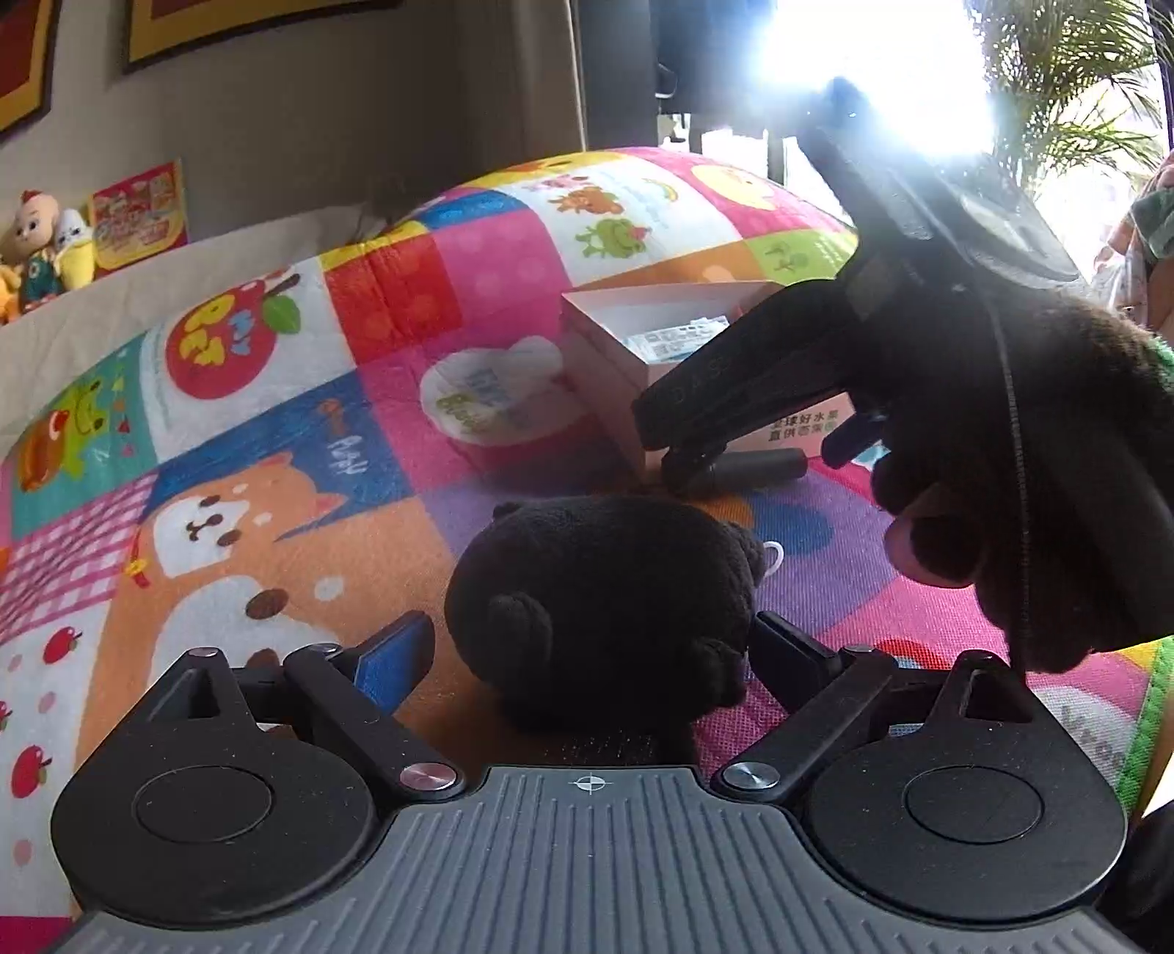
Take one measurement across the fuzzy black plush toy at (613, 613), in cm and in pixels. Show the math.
True span ~ 7.6 cm
Edge pixels: (444, 604), (752, 622)
Apparent span = sqrt((752 - 444)**2 + (622 - 604)**2) = 309 px
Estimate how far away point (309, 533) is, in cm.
27.4
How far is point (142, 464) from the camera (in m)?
0.364
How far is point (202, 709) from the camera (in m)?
0.077
